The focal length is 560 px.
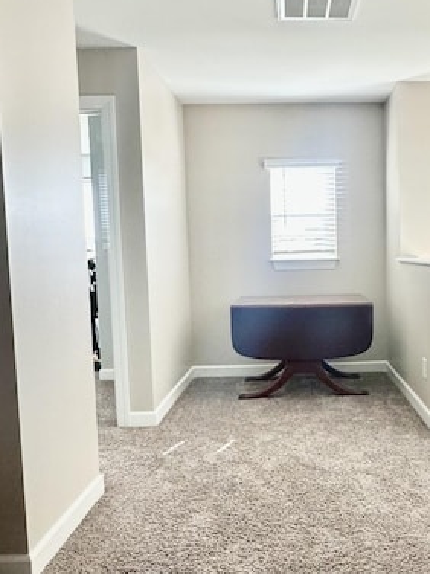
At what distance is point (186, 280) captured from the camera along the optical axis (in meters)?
4.78

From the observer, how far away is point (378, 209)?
15.3 ft

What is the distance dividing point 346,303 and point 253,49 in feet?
5.96

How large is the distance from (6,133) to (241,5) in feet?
4.66

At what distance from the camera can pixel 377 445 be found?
9.77ft

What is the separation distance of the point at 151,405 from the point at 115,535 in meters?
1.41

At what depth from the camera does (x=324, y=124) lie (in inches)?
183

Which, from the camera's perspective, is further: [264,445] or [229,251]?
[229,251]

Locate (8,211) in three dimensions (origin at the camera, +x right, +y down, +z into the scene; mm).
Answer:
(-639, -244, 1956)

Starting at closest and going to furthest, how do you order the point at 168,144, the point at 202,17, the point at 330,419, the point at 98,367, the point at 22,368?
the point at 22,368 → the point at 202,17 → the point at 330,419 → the point at 168,144 → the point at 98,367

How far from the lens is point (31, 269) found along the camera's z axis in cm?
210

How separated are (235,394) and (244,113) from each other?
2.32 metres

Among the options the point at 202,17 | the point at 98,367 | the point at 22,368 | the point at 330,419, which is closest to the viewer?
the point at 22,368

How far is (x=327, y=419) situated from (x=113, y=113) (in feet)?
7.48

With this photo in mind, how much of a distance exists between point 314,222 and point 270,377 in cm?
138

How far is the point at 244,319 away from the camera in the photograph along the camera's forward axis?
4112mm

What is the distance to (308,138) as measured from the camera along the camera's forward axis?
15.3ft

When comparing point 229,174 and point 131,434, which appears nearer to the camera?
point 131,434

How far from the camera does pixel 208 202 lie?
4.84m

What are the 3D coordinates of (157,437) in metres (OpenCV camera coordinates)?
(-0.31, 0.89, 3.42)

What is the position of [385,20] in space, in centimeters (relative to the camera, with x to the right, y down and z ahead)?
(90, -140, 282)

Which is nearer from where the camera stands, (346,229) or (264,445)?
(264,445)

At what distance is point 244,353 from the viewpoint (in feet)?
13.7
